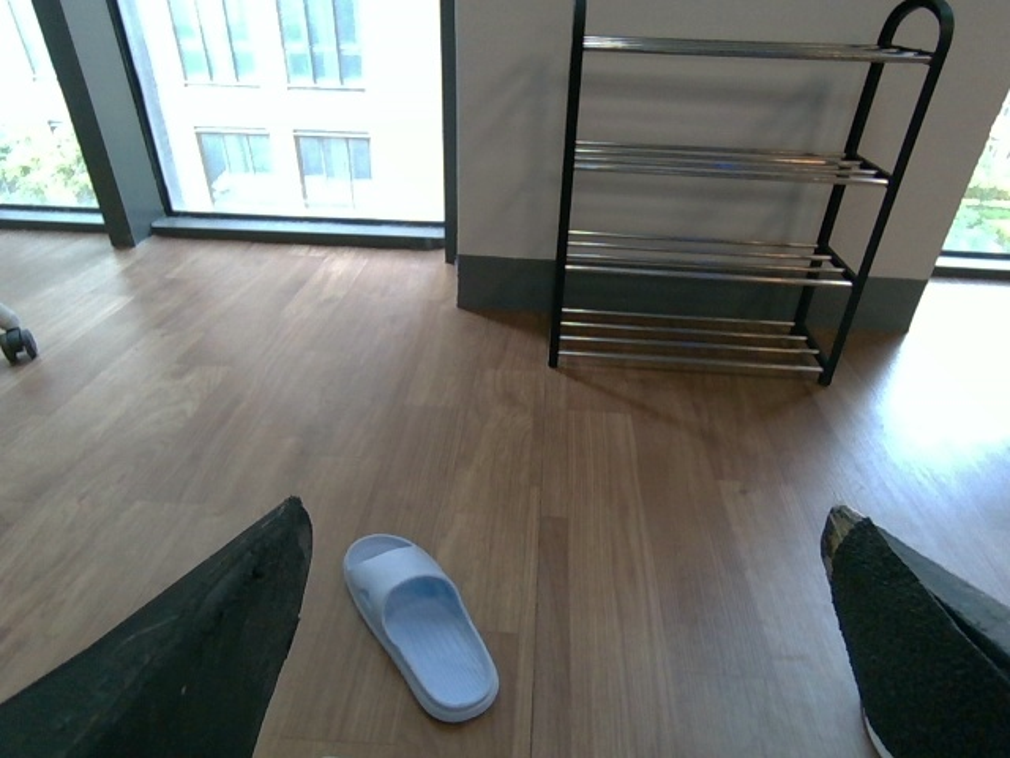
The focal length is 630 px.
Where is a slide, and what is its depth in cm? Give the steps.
Position in the image: (422, 627)
Edges: (385, 650), (461, 599)
Apparent size = √((461 - 385)² + (650 - 599)²) = 92 px
Physical size ≈ 9.0 cm
Distance from the camera = focal length · physical size / apparent size = 630 · 9.0 / 92 = 61.6 cm
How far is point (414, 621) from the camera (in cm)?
64.2
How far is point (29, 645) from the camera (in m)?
0.634
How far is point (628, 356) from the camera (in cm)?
115.0
